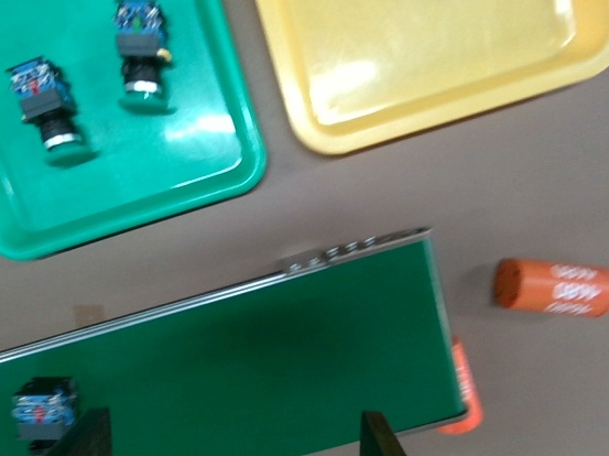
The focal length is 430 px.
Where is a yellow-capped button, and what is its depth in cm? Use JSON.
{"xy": [44, 405], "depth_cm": 32.7}
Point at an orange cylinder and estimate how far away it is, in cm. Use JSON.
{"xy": [552, 286], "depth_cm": 34.7}
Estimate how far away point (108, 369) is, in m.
0.339
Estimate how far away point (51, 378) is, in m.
0.342
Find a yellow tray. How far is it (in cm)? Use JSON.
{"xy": [442, 78], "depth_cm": 35.1}
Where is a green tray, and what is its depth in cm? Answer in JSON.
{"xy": [231, 164], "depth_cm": 36.9}
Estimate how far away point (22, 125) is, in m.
0.366
